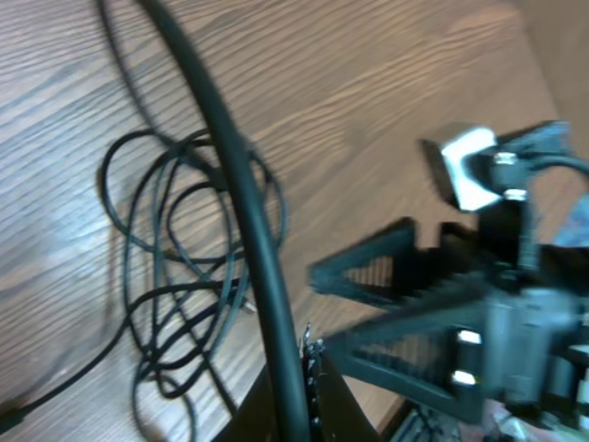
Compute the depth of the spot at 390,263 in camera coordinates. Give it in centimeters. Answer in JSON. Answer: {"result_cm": 25.8}
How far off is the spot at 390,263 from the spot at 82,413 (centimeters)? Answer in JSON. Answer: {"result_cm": 26.0}
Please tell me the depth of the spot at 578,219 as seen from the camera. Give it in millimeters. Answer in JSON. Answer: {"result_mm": 875}
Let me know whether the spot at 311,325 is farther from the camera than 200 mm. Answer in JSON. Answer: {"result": true}
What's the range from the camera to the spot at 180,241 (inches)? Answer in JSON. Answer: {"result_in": 14.2}
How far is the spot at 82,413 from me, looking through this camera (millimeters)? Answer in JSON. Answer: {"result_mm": 308}
